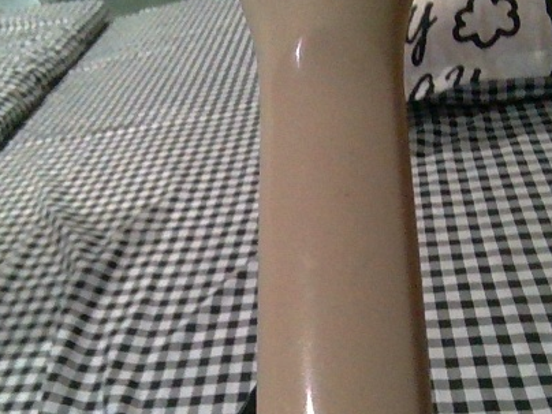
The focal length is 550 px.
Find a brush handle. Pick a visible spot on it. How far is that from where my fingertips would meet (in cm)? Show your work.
Where the fingertips would meet: at (320, 397), depth: about 10.0 cm
Brush handle: at (339, 215), depth: about 7.8 cm
Ahead = object depth - fingertip depth = 7.8 - 10.0 = -2.2 cm
Right of the fingertips: about 0.1 cm
Down from the fingertips: about -3.1 cm
Distance = sqrt(ahead^2 + right^2 + down^2) = sqrt((-2.2)^2 + 0.1^2 + (-3.1)^2) = 3.8 cm
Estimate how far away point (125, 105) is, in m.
0.998
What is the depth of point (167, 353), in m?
0.511
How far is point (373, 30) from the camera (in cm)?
8.7
